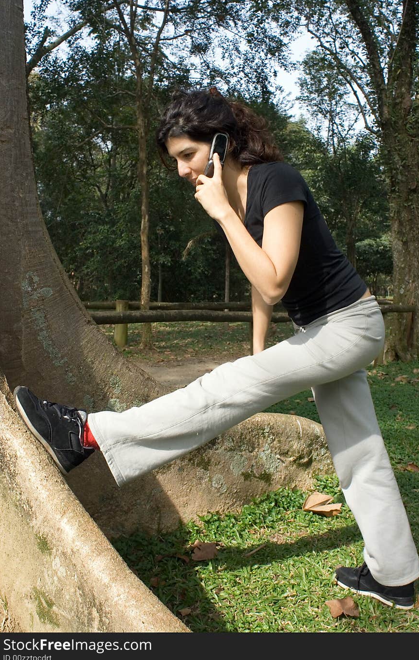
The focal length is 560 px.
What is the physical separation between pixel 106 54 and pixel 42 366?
10.1m

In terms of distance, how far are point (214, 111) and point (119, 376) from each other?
1.41 meters

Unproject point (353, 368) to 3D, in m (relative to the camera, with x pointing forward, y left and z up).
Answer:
(2.12, -0.54, -0.15)

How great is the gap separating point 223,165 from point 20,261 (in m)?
1.14

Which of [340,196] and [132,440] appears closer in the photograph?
[132,440]

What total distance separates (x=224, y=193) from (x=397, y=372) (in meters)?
6.30

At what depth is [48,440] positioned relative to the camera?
1.97 meters

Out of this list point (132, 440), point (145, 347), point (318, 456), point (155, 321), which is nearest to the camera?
point (132, 440)

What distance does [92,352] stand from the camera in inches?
112

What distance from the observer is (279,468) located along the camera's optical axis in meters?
3.15

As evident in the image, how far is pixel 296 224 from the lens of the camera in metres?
1.90

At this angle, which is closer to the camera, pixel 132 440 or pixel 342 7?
pixel 132 440

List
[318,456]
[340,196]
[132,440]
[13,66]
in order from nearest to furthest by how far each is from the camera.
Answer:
[132,440] < [13,66] < [318,456] < [340,196]

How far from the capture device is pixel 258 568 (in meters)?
2.48

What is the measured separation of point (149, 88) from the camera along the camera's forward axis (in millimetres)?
11212

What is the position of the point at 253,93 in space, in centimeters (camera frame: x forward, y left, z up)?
(1182, -93, 495)

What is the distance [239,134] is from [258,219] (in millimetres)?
397

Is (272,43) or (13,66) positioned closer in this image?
(13,66)

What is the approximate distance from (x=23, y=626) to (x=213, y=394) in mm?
1007

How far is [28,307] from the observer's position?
2.68 meters

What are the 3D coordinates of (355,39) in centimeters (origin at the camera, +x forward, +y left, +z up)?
(1210, -313, 623)

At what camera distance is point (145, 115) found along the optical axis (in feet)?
39.4

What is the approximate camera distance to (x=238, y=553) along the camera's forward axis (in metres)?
2.59
